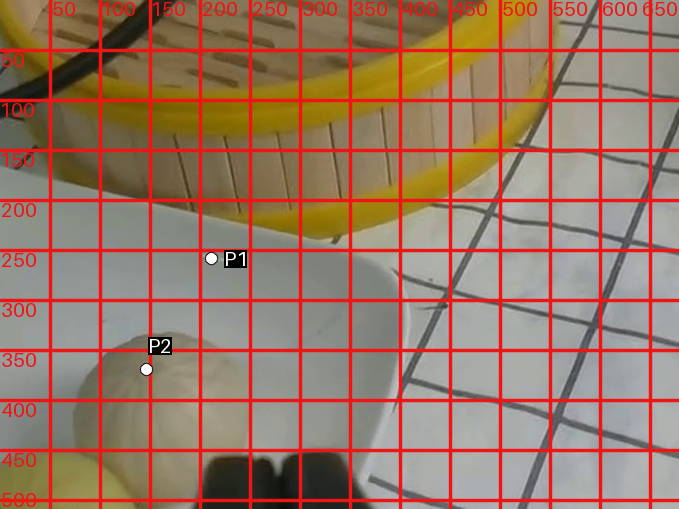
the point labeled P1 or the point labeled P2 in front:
the point labeled P2
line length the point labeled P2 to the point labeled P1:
8.2 cm
